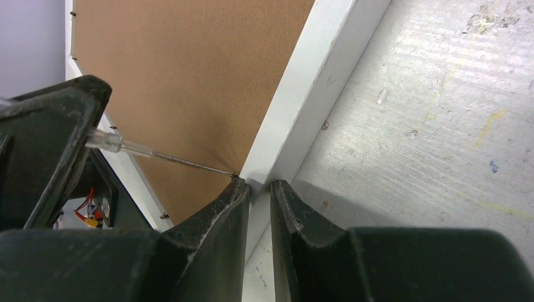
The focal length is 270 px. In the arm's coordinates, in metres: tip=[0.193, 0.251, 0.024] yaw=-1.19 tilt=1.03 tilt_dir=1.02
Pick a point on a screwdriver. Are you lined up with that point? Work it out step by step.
Screwdriver: at (106, 141)
Going straight down, the gripper lands at: (259, 184)
Error right in the image ≈ -0.046 m
Error up in the image ≈ 0.024 m
Image right, in the arm's axes = (cos(yaw), sin(yaw)) = (cos(-1.19), sin(-1.19)) = (0.372, -0.928)
Image up, in the arm's axes = (-sin(yaw), cos(yaw)) = (0.928, 0.372)
Move = error right × image right + error up × image up = -0.046 × (0.372, -0.928) + 0.024 × (0.928, 0.372) = (0.005, 0.052) m
Goal = tip + move = (0.193, 0.251) + (0.005, 0.052) = (0.198, 0.303) m
Length of the move = √(0.005² + 0.052²) = 0.052 m
Lined up (within 0.02 m)? 0.052 ≥ 0.02, so no
